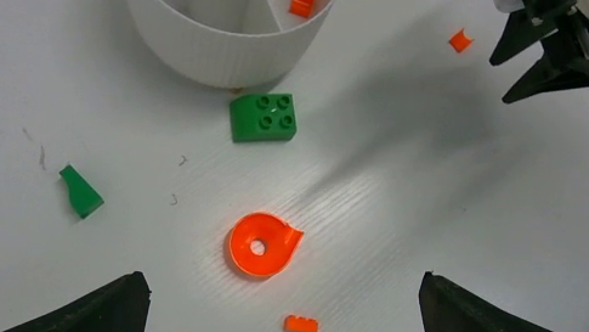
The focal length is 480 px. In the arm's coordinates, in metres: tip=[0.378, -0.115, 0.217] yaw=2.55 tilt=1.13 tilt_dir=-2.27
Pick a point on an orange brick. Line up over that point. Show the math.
Orange brick: at (301, 2)
Where the gripper would land: (229, 323)
Gap right in the picture ≈ 0.047 m
Gap up in the picture ≈ 0.255 m
Picture right, in the arm's axes = (cos(yaw), sin(yaw)) = (cos(2.55), sin(2.55)) = (-0.830, 0.558)
Picture up, in the arm's axes = (-sin(yaw), cos(yaw)) = (-0.558, -0.830)
Move = gap right · picture right + gap up · picture up = 0.047 · (-0.830, 0.558) + 0.255 · (-0.558, -0.830) = (-0.181, -0.185) m
New position = tip + move = (0.378, -0.115) + (-0.181, -0.185) = (0.197, -0.300) m
Distance to move = √((-0.181)² + (-0.185)²) = 0.259 m
Lined up already (within 0.02 m)? 0.259 ≥ 0.02, so no
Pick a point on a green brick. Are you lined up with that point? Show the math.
Green brick: at (263, 117)
Where the gripper would land: (229, 323)
Gap right in the picture ≈ 0.018 m
Gap up in the picture ≈ 0.152 m
Picture right, in the arm's axes = (cos(yaw), sin(yaw)) = (cos(2.55), sin(2.55)) = (-0.830, 0.558)
Picture up, in the arm's axes = (-sin(yaw), cos(yaw)) = (-0.558, -0.830)
Move = gap right · picture right + gap up · picture up = 0.018 · (-0.830, 0.558) + 0.152 · (-0.558, -0.830) = (-0.100, -0.116) m
New position = tip + move = (0.378, -0.115) + (-0.100, -0.116) = (0.278, -0.231) m
Distance to move = √((-0.100)² + (-0.116)²) = 0.153 m
Lined up (within 0.02 m)? 0.153 ≥ 0.02, so no
